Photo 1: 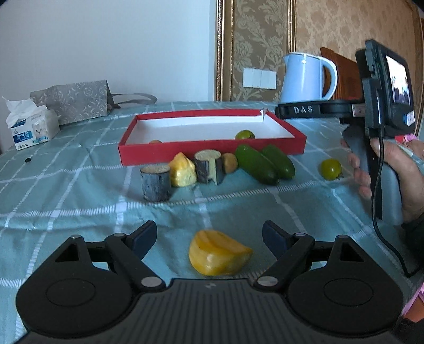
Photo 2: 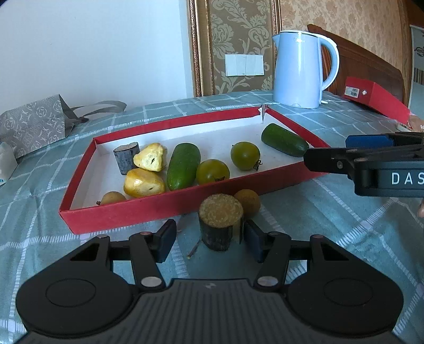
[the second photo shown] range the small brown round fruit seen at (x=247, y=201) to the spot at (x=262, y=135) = 152 millimetres
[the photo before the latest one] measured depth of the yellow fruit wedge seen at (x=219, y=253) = 128 millimetres
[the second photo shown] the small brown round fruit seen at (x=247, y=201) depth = 162 millimetres
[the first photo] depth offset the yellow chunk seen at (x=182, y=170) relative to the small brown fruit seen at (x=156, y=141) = -48 millimetres
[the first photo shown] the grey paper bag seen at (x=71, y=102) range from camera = 471 millimetres
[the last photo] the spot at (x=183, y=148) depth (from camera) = 224 millimetres
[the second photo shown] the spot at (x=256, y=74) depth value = 723 millimetres
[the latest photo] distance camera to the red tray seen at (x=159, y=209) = 170 millimetres
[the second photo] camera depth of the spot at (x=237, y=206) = 145 millimetres
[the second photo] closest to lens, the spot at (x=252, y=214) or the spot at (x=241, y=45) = The spot at (x=252, y=214)
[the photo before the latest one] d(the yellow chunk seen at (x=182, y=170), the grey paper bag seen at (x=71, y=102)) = 511 millimetres
